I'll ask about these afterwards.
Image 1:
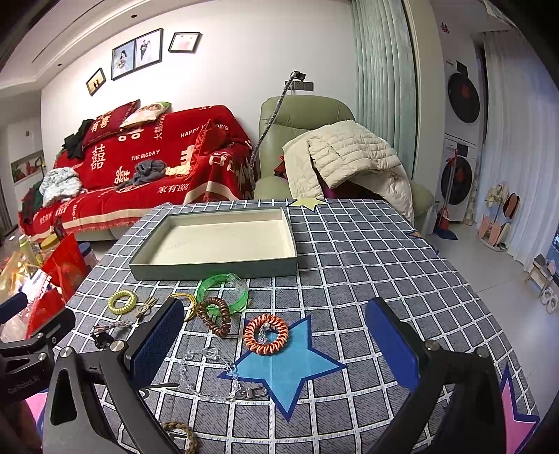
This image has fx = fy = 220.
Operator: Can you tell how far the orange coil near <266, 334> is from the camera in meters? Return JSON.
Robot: {"estimate_m": 0.244}
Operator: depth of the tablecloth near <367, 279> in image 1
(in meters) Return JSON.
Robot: {"estimate_m": 0.321}
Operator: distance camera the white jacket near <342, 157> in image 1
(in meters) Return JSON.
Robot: {"estimate_m": 0.753}
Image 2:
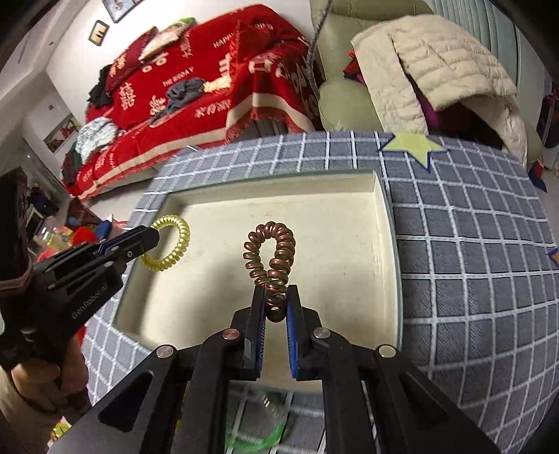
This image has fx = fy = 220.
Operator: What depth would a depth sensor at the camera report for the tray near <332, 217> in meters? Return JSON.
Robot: {"estimate_m": 0.228}
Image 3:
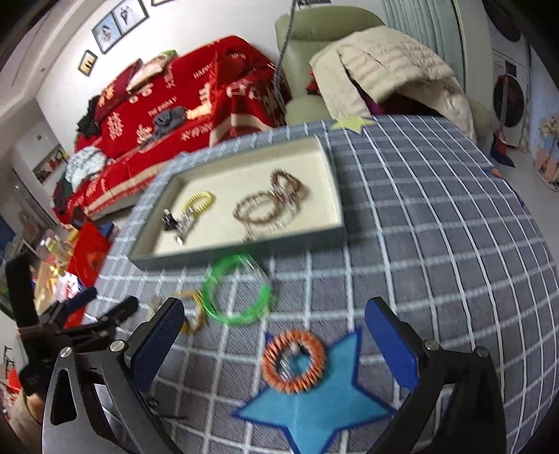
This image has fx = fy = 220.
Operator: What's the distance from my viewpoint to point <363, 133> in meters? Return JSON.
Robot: {"estimate_m": 0.354}
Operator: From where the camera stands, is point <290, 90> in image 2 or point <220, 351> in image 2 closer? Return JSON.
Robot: {"estimate": "point <220, 351> in image 2"}
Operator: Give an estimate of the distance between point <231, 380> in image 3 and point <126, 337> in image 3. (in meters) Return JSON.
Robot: {"estimate_m": 0.169}
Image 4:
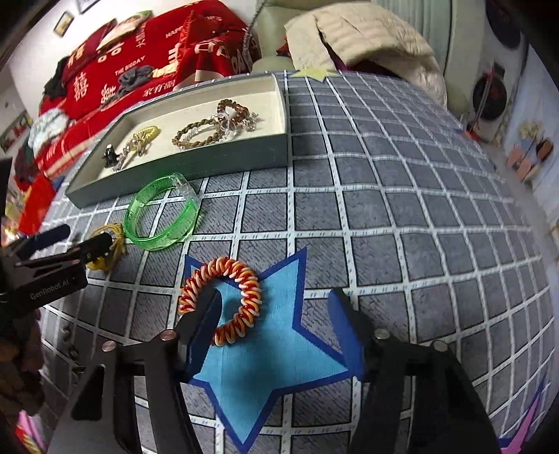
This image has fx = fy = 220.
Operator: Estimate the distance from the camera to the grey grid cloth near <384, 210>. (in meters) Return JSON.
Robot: {"estimate_m": 0.154}
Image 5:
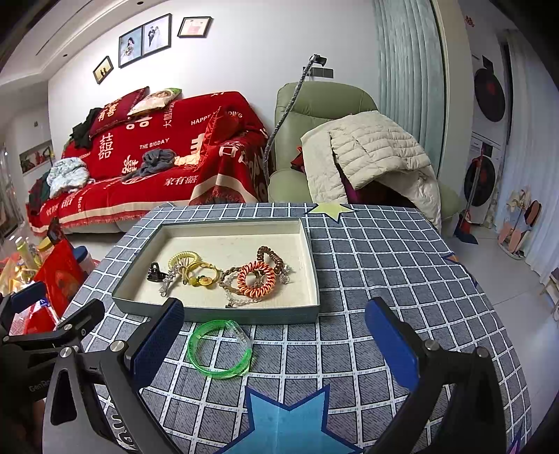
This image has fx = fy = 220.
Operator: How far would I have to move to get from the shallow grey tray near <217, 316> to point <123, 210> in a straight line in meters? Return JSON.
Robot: {"estimate_m": 1.285}
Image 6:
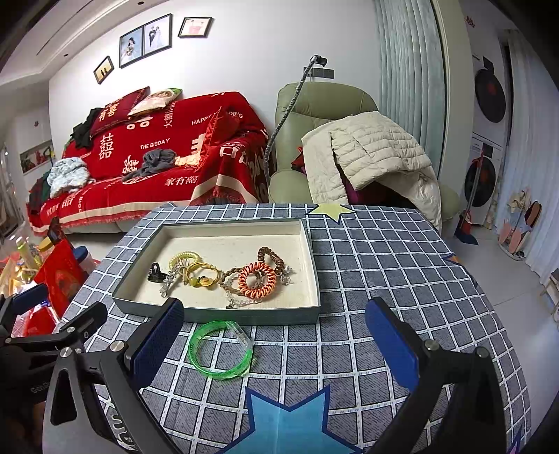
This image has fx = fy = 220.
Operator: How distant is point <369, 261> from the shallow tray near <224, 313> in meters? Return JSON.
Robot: {"estimate_m": 0.252}
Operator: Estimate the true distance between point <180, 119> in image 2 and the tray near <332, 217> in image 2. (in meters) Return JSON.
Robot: {"estimate_m": 1.066}
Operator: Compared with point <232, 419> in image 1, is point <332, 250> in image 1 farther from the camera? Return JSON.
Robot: {"estimate": true}
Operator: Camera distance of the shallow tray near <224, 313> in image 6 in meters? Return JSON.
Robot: {"estimate_m": 0.235}
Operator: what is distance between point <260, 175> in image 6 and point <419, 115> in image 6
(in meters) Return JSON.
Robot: {"estimate_m": 1.096}
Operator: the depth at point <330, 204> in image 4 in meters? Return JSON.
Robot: {"estimate_m": 0.162}
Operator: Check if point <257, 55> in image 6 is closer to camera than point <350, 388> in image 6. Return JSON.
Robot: {"estimate": false}
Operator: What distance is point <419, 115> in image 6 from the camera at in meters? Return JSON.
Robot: {"estimate_m": 0.942}
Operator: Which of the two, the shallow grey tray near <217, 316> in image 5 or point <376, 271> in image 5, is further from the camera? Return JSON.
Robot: {"estimate": "point <376, 271> in image 5"}
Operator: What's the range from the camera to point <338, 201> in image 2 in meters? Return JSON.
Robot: {"estimate_m": 0.238}
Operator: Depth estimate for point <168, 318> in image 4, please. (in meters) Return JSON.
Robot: {"estimate_m": 0.127}
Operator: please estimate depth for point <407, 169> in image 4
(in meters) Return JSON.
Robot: {"estimate_m": 0.176}
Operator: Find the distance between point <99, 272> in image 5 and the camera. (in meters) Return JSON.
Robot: {"estimate_m": 0.324}
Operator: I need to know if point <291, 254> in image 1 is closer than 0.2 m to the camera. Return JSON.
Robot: {"estimate": false}
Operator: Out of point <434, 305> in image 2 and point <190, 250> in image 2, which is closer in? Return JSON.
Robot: {"estimate": "point <434, 305> in image 2"}
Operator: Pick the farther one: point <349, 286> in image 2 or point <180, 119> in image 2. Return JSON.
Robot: {"estimate": "point <180, 119> in image 2"}
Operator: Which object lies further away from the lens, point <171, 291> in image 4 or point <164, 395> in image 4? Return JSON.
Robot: {"estimate": "point <171, 291> in image 4"}
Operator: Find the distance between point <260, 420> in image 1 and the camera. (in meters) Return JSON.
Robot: {"estimate_m": 0.150}
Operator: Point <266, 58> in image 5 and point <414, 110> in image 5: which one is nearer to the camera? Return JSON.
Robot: {"estimate": "point <414, 110> in image 5"}
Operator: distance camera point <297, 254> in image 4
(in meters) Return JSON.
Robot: {"estimate_m": 0.143}
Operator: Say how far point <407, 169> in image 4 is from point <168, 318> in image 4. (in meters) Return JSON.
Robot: {"estimate_m": 0.244}
